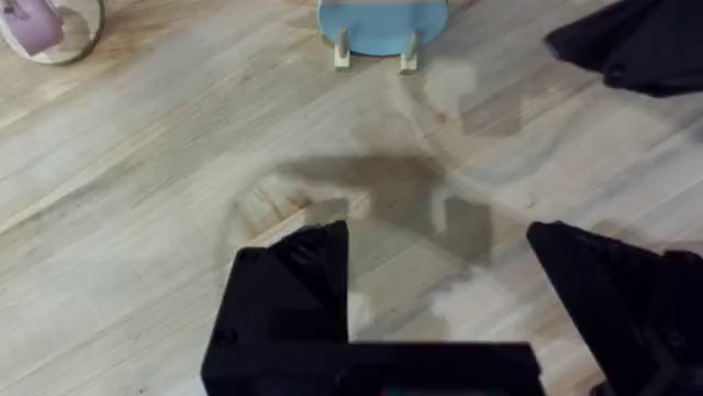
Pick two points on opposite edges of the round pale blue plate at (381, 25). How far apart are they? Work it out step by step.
True span ~ 11.3 cm
Edge pixels: (321, 27), (443, 28)
Span in the image = sqrt((443 - 321)**2 + (28 - 27)**2) = 122 px
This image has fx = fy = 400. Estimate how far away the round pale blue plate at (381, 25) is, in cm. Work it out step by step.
Depth = focal length * true span / span in the image = 400 * 11.3 / 122 = 37.0 cm
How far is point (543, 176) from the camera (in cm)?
42.0
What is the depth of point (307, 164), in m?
0.415
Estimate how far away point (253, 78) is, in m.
0.415
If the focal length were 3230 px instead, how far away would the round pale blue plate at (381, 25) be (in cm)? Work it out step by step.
Depth = focal length * true span / span in the image = 3230 * 11.3 / 122 = 299.2 cm
